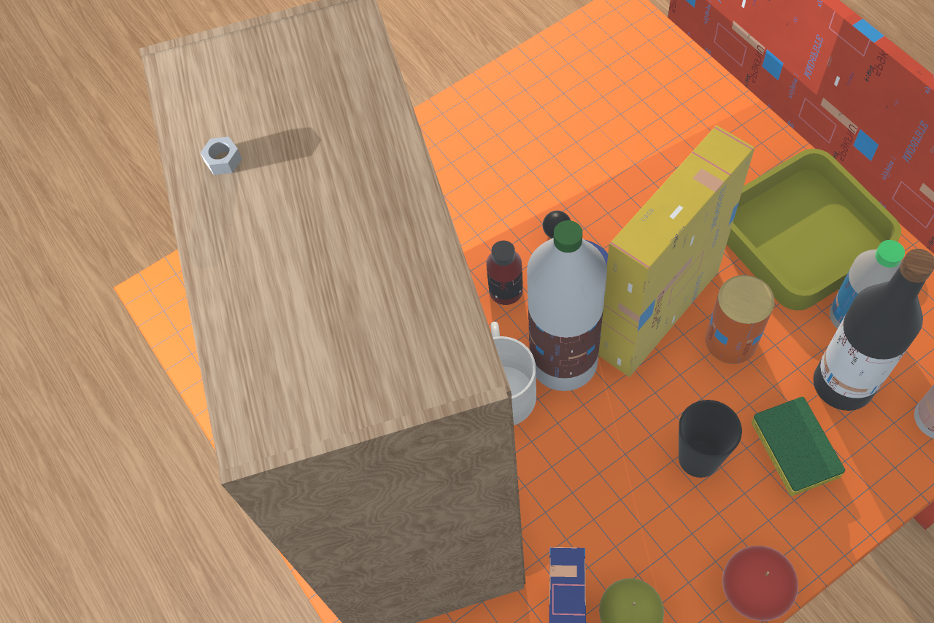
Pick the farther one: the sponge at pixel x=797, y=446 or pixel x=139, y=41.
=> Comparing the sponge at pixel x=797, y=446 with pixel x=139, y=41, the object at greater depth is pixel x=139, y=41.
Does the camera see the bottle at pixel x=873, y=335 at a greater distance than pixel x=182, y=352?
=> nope
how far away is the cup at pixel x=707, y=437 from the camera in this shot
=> From the viewpoint of this photo, the cup at pixel x=707, y=437 is 126 cm away.
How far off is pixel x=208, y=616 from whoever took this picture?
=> Seen from the camera, pixel x=208, y=616 lies at a depth of 209 cm.
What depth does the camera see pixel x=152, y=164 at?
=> Pixel x=152, y=164 appears at a camera distance of 264 cm.
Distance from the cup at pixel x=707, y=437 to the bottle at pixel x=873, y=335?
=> The 3D distance between the bottle at pixel x=873, y=335 and the cup at pixel x=707, y=437 comes to 24 cm.
